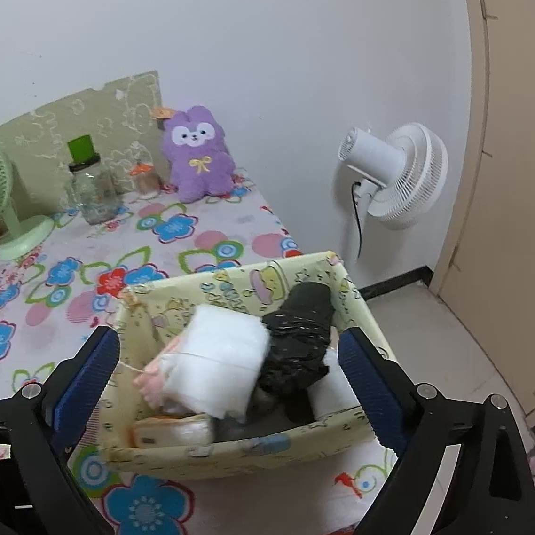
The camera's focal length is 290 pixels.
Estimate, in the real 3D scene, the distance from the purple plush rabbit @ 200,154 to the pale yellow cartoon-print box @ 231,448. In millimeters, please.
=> 529
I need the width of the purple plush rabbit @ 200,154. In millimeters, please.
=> 130
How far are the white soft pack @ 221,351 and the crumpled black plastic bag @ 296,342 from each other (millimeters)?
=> 55
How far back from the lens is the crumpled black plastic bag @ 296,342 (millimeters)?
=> 195
